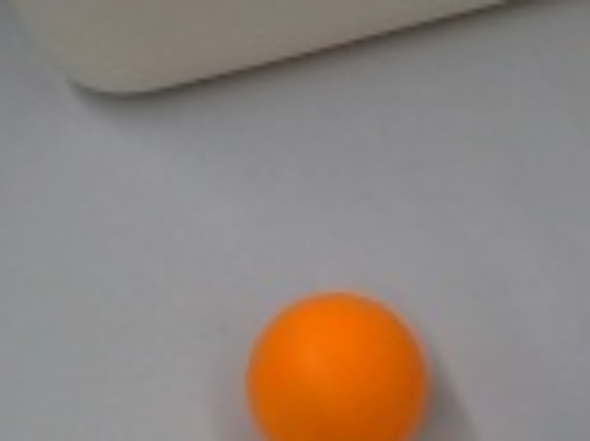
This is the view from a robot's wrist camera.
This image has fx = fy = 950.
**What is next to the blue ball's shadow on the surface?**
The ball is orange, not blue.

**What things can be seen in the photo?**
An orange ball and part of a beige object with a rounded corner, on a pale grey surface.

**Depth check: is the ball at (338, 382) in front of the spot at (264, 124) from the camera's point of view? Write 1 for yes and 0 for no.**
1

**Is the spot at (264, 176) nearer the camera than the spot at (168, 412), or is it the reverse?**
The spot at (168, 412).

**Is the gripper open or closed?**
Can't tell, no gripper is visible.

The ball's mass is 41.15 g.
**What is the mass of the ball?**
41.15 g

